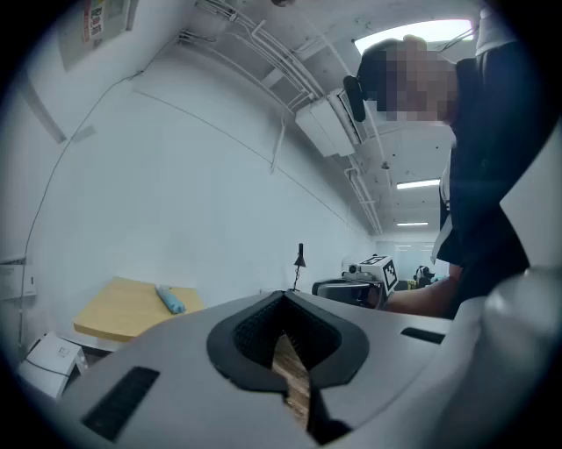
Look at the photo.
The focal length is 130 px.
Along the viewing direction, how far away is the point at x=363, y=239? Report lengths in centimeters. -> 432.6
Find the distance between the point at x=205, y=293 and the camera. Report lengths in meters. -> 0.926
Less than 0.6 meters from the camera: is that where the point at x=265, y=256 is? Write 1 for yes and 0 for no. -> 0
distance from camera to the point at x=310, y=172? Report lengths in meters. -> 2.049
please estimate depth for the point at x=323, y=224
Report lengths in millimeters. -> 2257
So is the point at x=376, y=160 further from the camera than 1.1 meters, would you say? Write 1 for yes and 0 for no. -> 1
